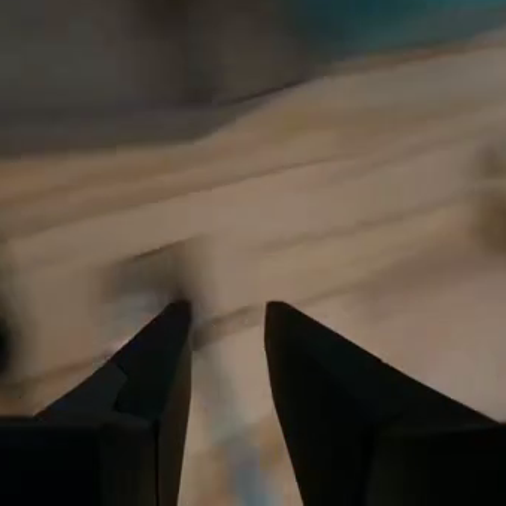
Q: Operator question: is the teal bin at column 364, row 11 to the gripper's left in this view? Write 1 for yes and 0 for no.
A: 0
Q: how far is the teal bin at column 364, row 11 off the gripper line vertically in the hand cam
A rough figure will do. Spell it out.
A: Up by eighty millimetres
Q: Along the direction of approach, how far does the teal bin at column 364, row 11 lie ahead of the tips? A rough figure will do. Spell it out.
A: One hundred fifty-two millimetres
